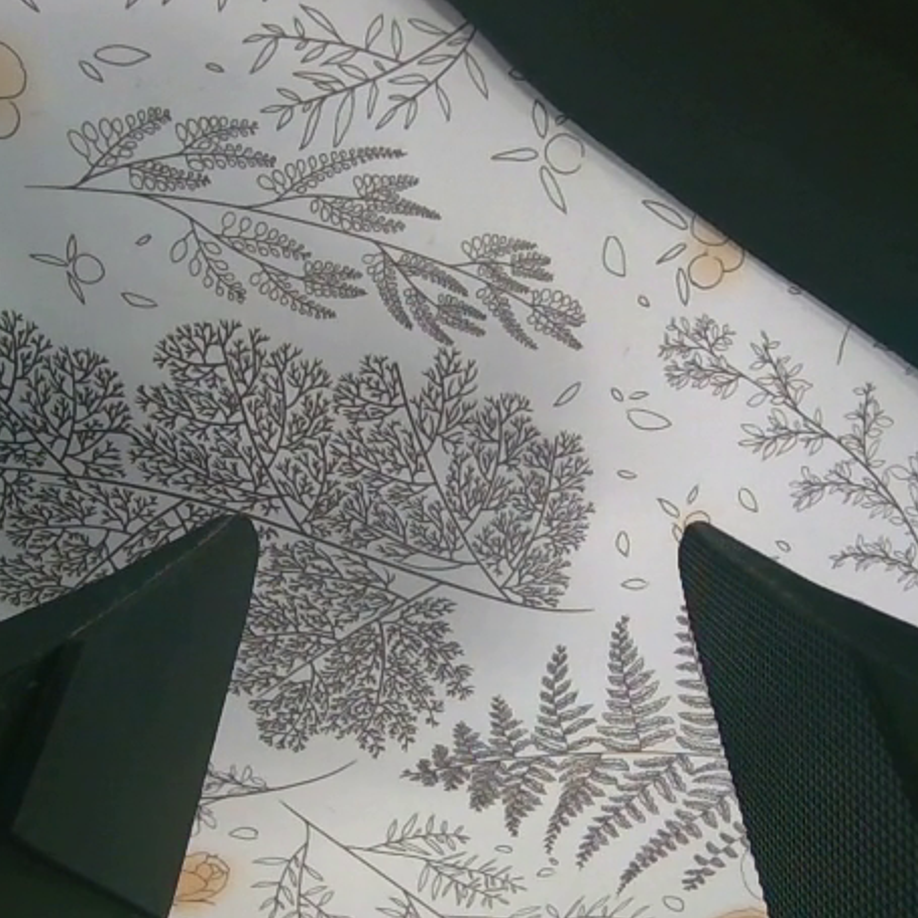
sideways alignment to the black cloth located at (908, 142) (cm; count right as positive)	10
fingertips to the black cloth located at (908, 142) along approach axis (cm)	8
